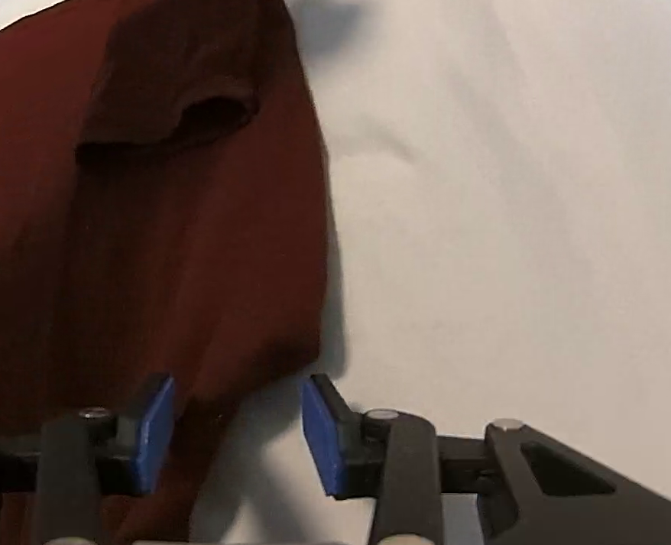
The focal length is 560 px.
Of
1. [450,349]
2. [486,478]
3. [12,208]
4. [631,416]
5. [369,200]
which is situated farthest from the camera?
[12,208]

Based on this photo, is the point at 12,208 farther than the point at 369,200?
Yes

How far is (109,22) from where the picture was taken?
323mm

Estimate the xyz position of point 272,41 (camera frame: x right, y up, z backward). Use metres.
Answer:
(-0.029, 0.115, -0.271)

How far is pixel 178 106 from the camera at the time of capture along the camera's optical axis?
25.3 cm

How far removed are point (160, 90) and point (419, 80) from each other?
0.411 ft

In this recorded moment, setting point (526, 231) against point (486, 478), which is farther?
point (526, 231)

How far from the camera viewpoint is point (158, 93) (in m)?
0.263

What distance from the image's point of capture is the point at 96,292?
0.750 feet

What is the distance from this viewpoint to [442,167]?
0.220 metres

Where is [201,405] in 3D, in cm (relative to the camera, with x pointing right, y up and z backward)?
(-4.4, -4.5, -18.6)

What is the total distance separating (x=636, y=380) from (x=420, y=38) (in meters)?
0.178

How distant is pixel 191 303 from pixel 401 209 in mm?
87

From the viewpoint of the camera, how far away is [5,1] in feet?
1.428

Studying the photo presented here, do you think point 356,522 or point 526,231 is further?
point 526,231

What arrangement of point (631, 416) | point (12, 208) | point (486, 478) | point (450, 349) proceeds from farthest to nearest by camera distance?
point (12, 208)
point (450, 349)
point (631, 416)
point (486, 478)

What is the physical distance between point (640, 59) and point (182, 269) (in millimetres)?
218

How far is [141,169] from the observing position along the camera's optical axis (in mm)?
252

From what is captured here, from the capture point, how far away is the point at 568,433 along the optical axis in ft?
0.539

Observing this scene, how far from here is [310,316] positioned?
19.6 centimetres

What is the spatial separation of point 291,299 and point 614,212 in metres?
0.122

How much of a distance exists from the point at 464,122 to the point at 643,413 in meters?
0.131

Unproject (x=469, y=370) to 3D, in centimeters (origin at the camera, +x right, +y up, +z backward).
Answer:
(4.4, -3.2, -18.2)
